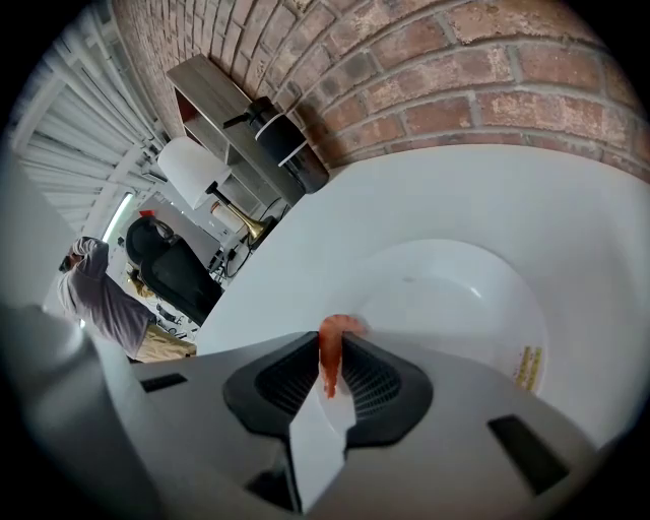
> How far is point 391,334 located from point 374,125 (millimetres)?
About 337 mm.
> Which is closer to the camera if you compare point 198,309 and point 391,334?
Point 391,334, I think.
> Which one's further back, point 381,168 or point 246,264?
Point 246,264, by depth.
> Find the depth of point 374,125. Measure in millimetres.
Its depth is about 230 mm.
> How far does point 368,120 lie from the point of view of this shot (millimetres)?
That's 227 mm.
